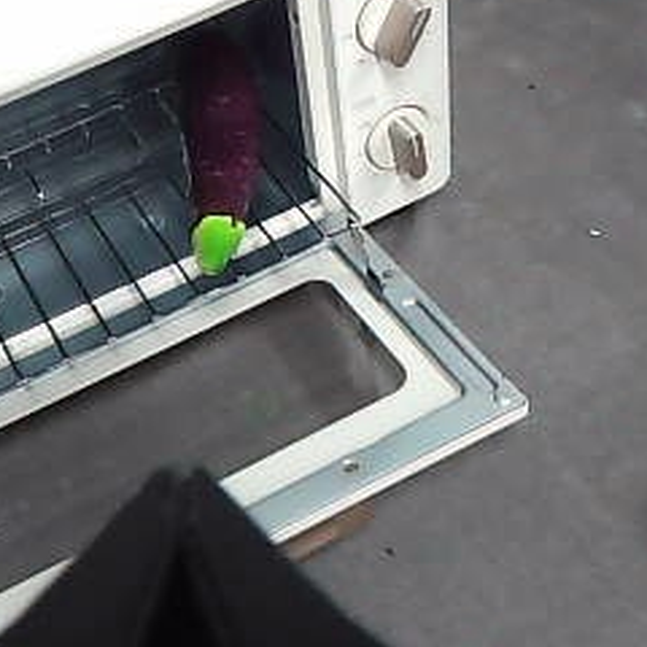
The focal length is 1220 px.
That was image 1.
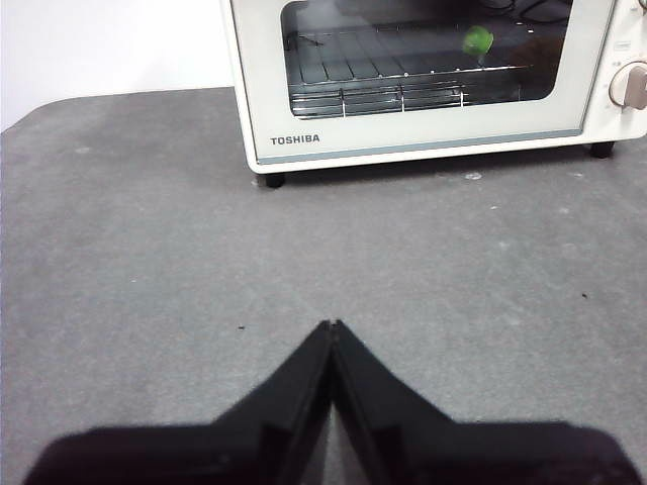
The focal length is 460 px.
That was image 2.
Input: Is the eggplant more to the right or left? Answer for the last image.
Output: right
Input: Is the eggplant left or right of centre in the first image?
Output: left
